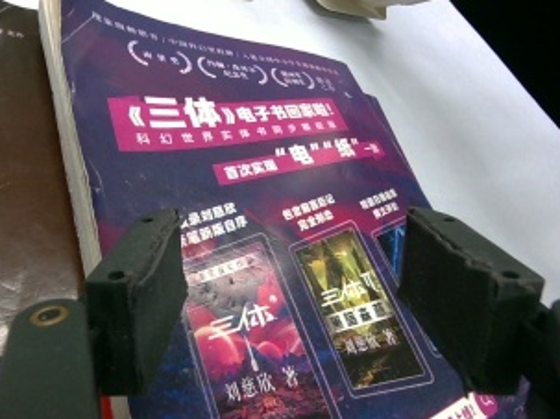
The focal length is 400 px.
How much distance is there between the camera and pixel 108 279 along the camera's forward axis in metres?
0.065

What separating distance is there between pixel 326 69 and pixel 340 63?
0.81 inches

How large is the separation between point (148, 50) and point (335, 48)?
0.183 m

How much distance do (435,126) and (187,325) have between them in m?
0.275

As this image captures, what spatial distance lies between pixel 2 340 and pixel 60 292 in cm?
2.0

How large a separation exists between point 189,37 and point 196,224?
0.106 metres

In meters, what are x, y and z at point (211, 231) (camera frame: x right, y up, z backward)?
(-0.025, -0.008, -0.143)

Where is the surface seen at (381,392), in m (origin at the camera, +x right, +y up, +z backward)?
(0.035, -0.064, -0.141)

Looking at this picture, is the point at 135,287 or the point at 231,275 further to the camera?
the point at 231,275

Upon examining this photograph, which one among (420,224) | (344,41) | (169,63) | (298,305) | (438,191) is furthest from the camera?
(344,41)

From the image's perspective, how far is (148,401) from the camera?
0.341ft

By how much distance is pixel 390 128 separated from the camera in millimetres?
281

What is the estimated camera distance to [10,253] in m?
0.120

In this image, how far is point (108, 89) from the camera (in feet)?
0.484

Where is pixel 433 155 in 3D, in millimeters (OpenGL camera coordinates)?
(112, 39, -298)

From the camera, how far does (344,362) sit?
0.140 meters

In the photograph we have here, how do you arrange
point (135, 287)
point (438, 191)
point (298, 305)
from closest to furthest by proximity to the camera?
1. point (135, 287)
2. point (298, 305)
3. point (438, 191)

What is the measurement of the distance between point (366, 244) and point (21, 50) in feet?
0.551

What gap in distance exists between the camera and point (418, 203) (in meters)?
0.219

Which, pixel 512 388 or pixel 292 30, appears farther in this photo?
pixel 292 30

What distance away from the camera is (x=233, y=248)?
0.472 feet

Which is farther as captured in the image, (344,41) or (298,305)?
(344,41)

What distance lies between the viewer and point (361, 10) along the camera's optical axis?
352 mm
